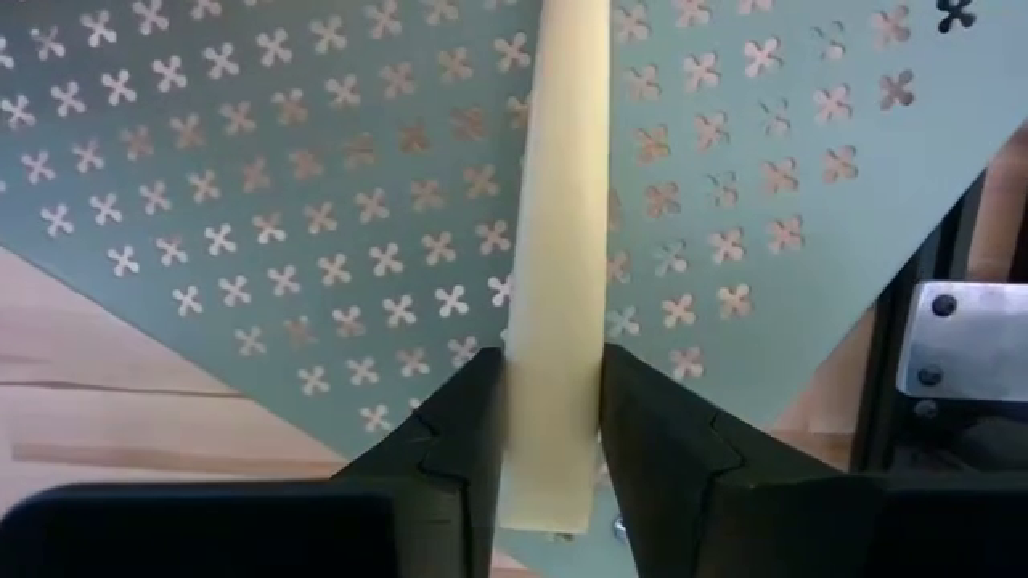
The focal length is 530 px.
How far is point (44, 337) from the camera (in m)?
0.27
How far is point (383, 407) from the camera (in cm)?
11.3
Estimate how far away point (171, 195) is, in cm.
10.7
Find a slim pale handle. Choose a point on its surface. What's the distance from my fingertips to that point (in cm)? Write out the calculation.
Where the fingertips would meet: at (563, 375), depth ≈ 10.9 cm
Slim pale handle: at (556, 289), depth ≈ 10.0 cm
Forward = object depth - fingertip depth = 10.0 - 10.9 = -0.9 cm
Right of the fingertips ≈ -0.2 cm
Down from the fingertips ≈ -1.8 cm
Straight-line distance = √(forward² + right² + down²) = √((-0.9)² + (-0.2)² + (-1.8)²) = 2.0 cm
